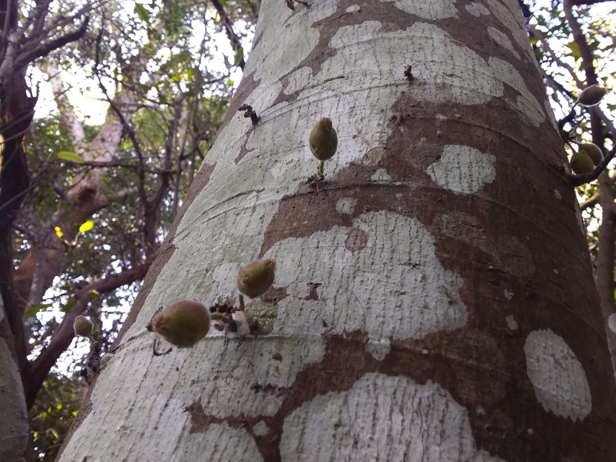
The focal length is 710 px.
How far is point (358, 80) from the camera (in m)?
0.477
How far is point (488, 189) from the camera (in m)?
0.409
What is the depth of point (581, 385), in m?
0.365
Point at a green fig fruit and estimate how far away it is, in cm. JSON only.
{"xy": [182, 323], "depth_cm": 33.6}
